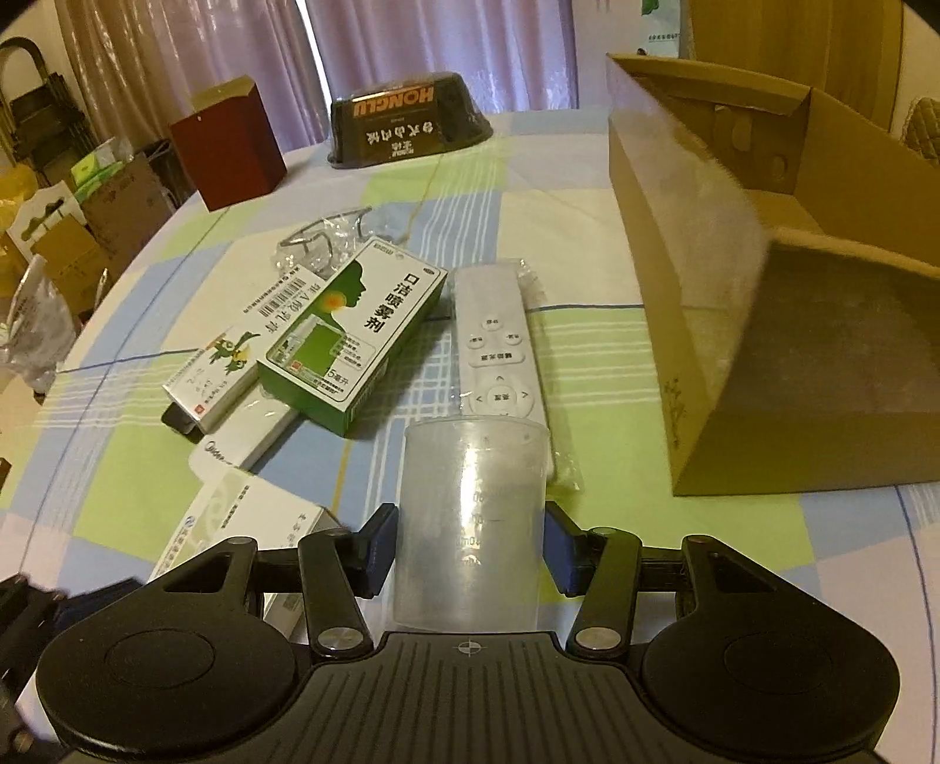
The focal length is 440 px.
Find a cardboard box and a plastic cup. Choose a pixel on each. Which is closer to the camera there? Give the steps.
Cardboard box: pixel (328, 362), depth ≈ 20.9 cm
Plastic cup: pixel (471, 499), depth ≈ 11.7 cm
Comparison: 11.7 < 20.9
Answer: plastic cup
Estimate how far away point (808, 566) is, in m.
0.14
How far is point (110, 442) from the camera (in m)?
0.25
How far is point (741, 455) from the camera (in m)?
0.14
